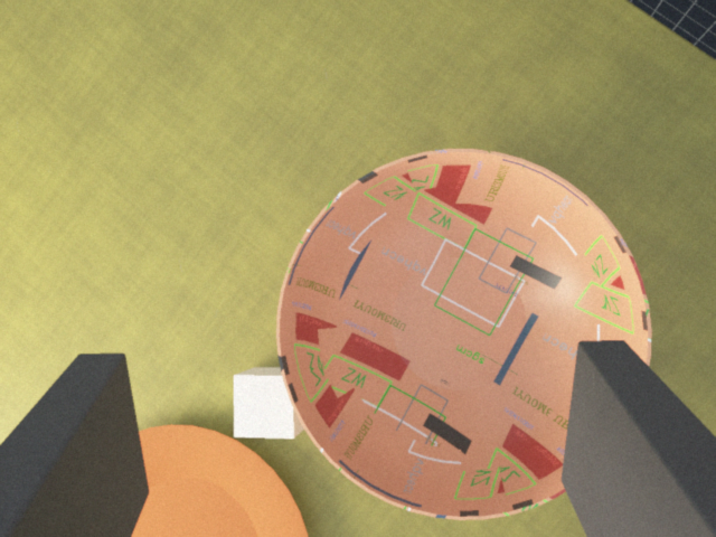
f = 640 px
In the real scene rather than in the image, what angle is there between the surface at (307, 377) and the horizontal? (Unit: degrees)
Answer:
73 degrees
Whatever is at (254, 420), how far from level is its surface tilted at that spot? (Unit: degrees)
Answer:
0 degrees
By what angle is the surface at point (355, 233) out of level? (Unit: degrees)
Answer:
54 degrees
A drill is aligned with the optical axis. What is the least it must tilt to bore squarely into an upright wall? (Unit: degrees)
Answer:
80 degrees
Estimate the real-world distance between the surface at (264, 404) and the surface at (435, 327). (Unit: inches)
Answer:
5in
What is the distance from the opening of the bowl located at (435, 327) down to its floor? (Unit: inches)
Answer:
3in
